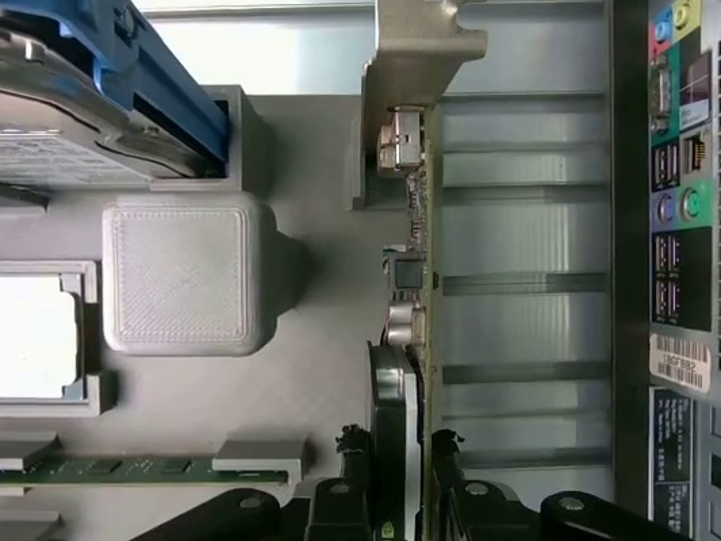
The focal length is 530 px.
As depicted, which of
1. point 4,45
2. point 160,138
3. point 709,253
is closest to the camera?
point 4,45

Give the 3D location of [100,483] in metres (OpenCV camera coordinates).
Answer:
(-0.101, 0.083, 0.201)

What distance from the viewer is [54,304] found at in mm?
215

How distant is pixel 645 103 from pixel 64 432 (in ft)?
0.93

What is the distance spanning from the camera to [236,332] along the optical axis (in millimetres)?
90

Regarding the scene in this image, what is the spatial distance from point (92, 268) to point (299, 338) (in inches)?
3.56

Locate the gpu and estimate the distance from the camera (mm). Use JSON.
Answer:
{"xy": [411, 286], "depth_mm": 147}

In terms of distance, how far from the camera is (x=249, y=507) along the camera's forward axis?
97mm

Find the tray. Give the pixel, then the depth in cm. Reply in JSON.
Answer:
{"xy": [321, 407], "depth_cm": 23.1}

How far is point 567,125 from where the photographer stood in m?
0.23

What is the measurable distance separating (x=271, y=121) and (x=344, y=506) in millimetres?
175

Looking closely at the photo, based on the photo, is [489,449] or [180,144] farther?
[489,449]

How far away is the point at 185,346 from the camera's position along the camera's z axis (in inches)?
3.55

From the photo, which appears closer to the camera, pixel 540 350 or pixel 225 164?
pixel 225 164

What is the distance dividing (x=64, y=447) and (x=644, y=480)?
0.826 ft

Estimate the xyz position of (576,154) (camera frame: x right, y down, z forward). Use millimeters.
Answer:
(95, -50, 234)

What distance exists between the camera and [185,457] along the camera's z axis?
0.23 meters

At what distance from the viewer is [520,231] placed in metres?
0.23

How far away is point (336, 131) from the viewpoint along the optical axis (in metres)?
0.23
